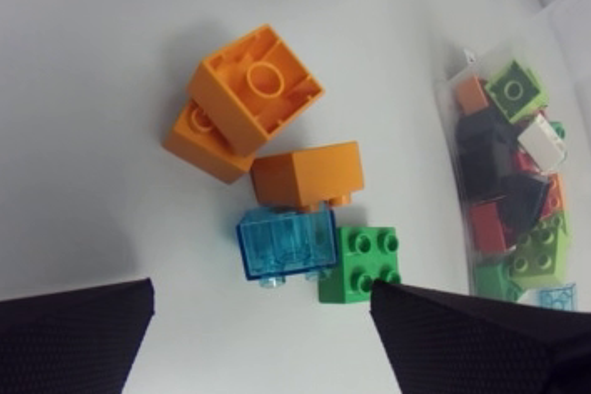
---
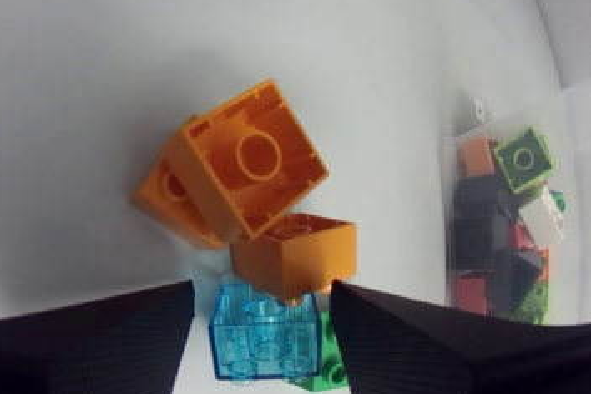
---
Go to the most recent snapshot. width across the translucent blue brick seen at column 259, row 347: 3.6 centimeters.
